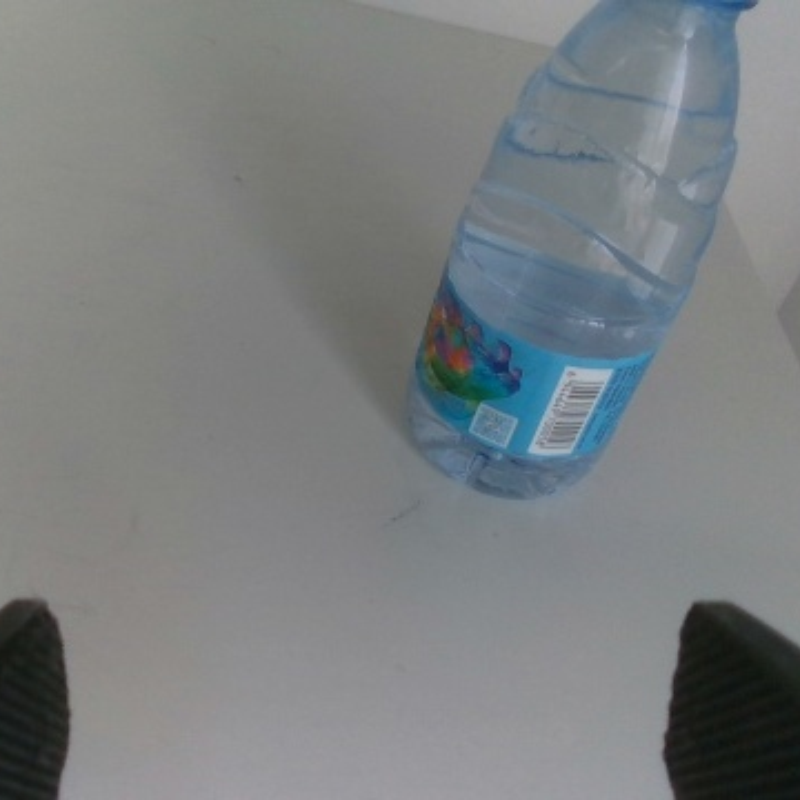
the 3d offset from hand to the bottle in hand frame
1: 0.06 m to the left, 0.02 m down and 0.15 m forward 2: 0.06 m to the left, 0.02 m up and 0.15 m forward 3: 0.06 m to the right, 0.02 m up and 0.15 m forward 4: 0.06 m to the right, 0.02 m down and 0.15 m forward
3: 0.06 m to the right, 0.02 m up and 0.15 m forward
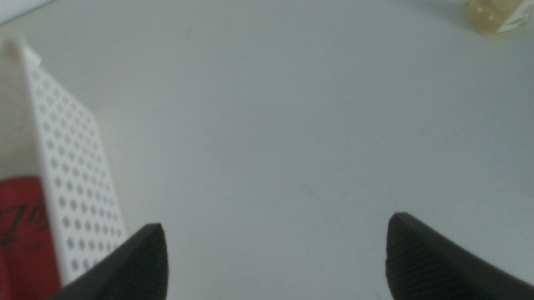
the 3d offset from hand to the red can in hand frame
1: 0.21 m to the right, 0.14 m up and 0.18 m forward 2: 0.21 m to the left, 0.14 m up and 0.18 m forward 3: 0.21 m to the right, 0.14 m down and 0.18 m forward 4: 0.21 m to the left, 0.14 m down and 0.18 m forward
4: 0.21 m to the left, 0.14 m down and 0.18 m forward
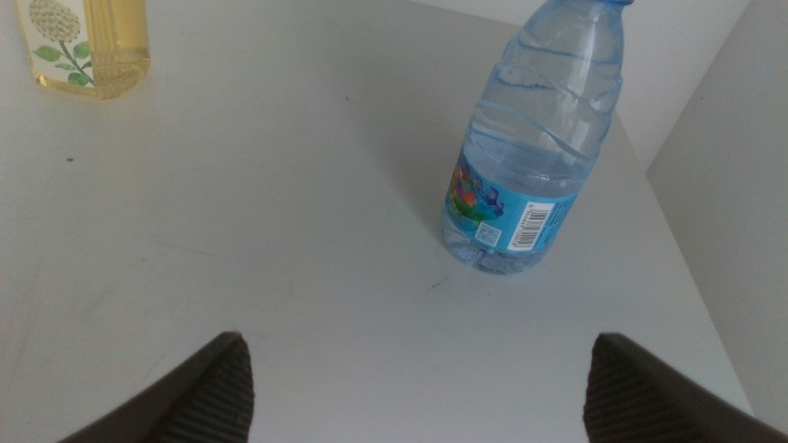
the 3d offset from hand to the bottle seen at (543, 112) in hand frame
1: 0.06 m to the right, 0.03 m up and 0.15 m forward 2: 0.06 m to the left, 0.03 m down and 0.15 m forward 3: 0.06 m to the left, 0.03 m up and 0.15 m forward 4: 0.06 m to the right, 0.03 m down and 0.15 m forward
1: 0.06 m to the right, 0.03 m up and 0.15 m forward
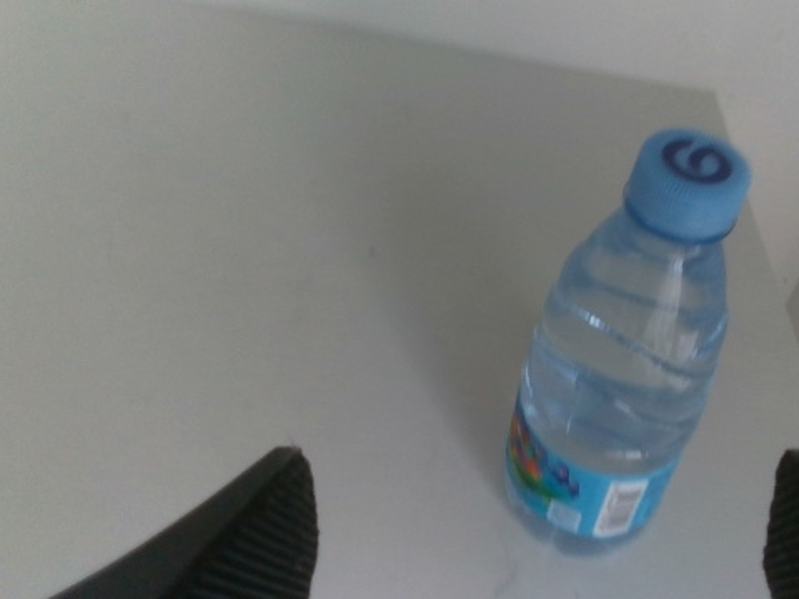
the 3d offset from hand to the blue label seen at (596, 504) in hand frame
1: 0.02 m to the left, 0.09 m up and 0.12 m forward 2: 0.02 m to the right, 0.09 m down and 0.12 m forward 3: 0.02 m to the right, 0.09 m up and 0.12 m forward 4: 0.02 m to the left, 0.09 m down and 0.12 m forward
2: 0.02 m to the right, 0.09 m down and 0.12 m forward
